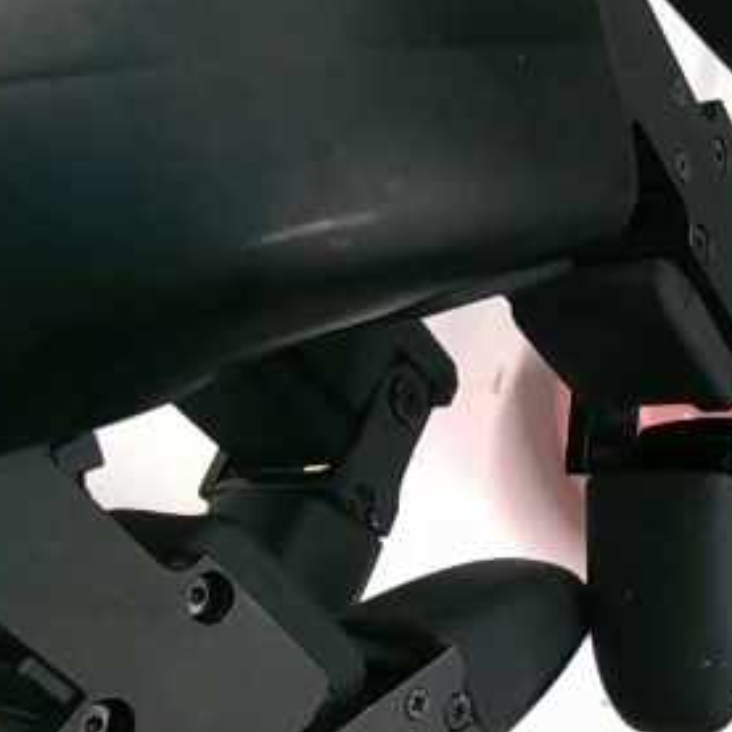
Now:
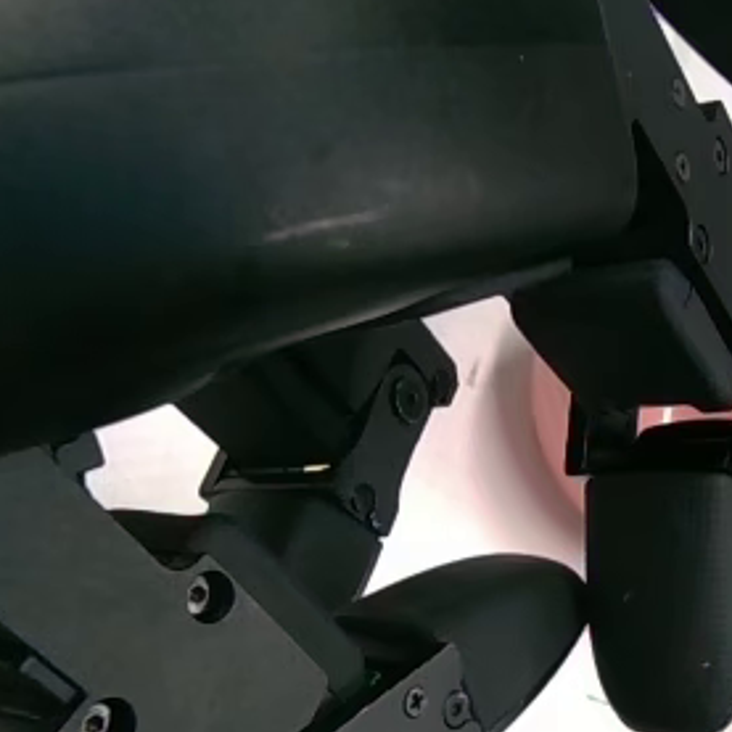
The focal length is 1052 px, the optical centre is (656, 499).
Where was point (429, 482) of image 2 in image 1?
[451, 486]
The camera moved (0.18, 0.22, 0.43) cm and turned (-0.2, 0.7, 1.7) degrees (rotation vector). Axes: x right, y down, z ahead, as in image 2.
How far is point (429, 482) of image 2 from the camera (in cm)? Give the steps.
Same point in image 1: (451, 486)
Lens distortion: small
Without the rotation = (451, 486) rotated by (0.2, -0.7, -1.7) degrees = (437, 489)
Disparity in x = 437 − 429 = 8 px, too small to triangulate
Depth ≈ 30.3 cm
